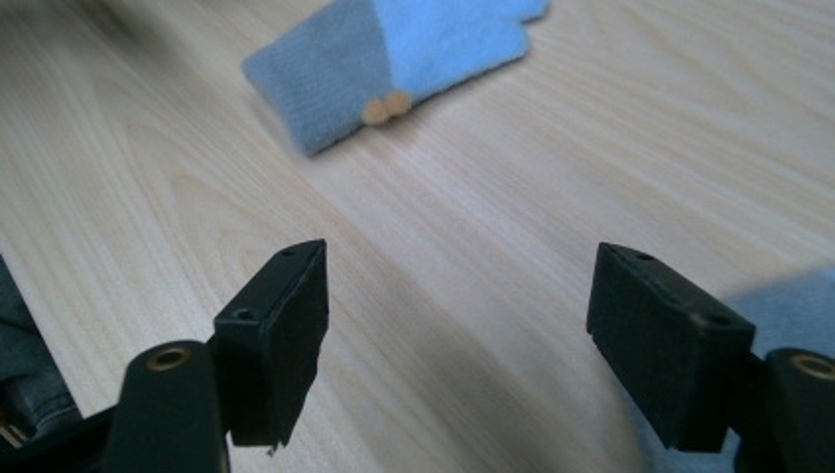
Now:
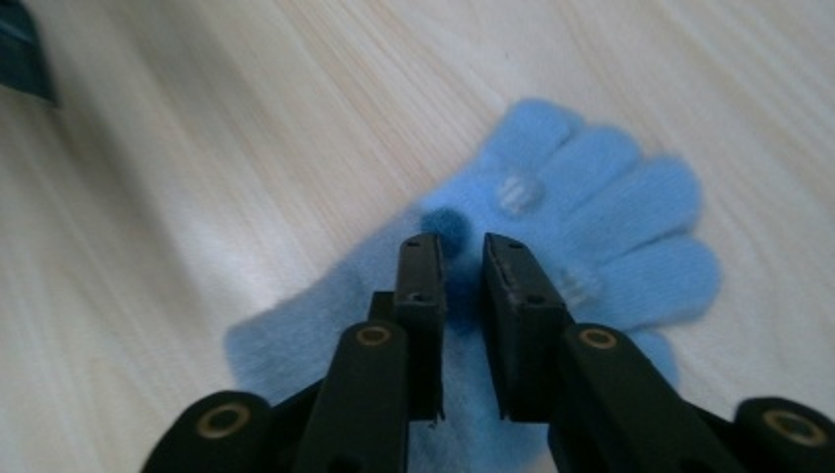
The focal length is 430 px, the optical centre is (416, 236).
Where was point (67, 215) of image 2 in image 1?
[113, 56]
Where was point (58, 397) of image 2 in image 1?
[102, 151]
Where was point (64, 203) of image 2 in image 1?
[110, 51]
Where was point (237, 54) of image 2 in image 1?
out of view
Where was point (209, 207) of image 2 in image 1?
[214, 32]
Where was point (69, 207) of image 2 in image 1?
[114, 52]
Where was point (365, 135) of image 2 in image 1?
out of view
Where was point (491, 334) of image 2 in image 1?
on the gripper
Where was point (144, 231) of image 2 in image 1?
[168, 53]
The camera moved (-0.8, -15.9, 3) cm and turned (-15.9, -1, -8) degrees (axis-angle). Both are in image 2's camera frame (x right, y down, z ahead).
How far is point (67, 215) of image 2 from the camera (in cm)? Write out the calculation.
Same point in image 1: (113, 56)
Lens distortion: small
With the camera's turn undone = (113, 56) rotated by (15.9, 1, 8) degrees = (108, -155)
Disparity in y = -155 - 215 = -370 px
Pixels from centre = -155 - 236 = -391 px
Depth = (focal length * move down - pixels from centre * move ahead) / disparity = (430 * (-15.9) - (-391) * 3) / (-370) = (-6837 - (-1173)) / (-370) = -5664 / (-370) = 15.3 cm
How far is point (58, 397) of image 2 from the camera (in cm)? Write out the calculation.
Same point in image 1: (102, 151)
Lens distortion: small
With the camera's turn undone = (102, 151) rotated by (15.9, 1, 8) degrees = (103, -31)
Disparity in y = -31 - 397 = -428 px
Pixels from centre = -31 - 236 = -267 px
Depth = (focal length * move down - pixels from centre * move ahead) / disparity = (430 * (-15.9) - (-267) * 3) / (-428) = (-6837 - (-801)) / (-428) = -6036 / (-428) = 14.1 cm
